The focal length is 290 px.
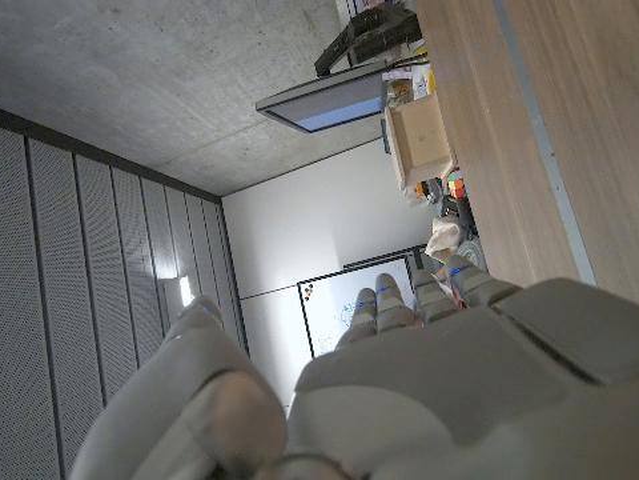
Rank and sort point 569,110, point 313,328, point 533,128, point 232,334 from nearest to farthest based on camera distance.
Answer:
point 569,110 < point 533,128 < point 313,328 < point 232,334

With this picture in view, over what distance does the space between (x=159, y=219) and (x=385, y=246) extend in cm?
164.6

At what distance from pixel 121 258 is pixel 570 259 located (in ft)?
6.211

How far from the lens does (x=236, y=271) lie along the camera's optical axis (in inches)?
103.89

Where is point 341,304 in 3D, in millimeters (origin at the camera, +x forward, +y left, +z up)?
(2059, -152, -420)

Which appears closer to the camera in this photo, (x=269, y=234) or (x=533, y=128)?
(x=533, y=128)

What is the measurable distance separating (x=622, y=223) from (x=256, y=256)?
8.322ft

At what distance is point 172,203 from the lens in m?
2.135

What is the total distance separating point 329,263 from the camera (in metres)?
2.421

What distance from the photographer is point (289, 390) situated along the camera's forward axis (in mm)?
2371

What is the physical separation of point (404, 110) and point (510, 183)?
0.356 m

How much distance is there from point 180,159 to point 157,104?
558 mm

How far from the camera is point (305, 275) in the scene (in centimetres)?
246.0

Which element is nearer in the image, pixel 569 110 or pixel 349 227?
pixel 569 110

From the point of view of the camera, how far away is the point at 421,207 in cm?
230.2

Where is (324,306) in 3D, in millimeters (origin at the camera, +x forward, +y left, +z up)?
(2095, -31, -437)

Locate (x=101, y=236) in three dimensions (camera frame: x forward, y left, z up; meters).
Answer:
(1.536, 1.156, 0.014)

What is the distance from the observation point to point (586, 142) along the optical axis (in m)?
0.208

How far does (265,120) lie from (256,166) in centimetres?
59.9

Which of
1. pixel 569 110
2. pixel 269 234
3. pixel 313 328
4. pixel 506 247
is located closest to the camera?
pixel 569 110

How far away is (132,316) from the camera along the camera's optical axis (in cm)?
157.9

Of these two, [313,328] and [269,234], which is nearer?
[313,328]

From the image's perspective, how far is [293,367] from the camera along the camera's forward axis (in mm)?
2386
